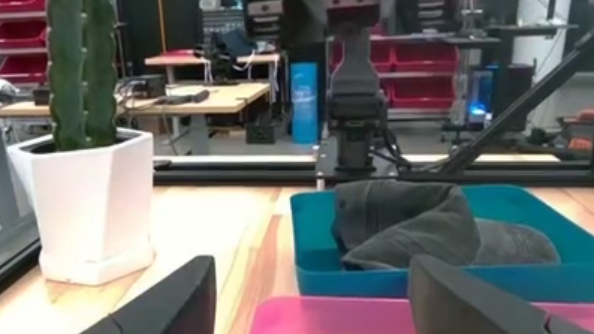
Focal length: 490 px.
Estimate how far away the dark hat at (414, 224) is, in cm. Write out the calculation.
Physical size ≈ 17.4 cm
Edges: (334, 224), (522, 224)
Size in pixels = 522 - 334 = 188 px
Distance from the camera = focal length * physical size / size in pixels = 490 * 17.4 / 188 = 45.4 cm
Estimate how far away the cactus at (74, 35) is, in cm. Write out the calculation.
Physical size ≈ 6.0 cm
Edges: (49, 36), (113, 35)
Size in pixels = sqrt((113 - 49)^2 + (36 - 35)^2) = 64 px
Distance from the camera = focal length * physical size / size in pixels = 490 * 6.0 / 64 = 45.9 cm
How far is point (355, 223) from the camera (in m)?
0.484
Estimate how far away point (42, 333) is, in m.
0.431
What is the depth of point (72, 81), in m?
0.471
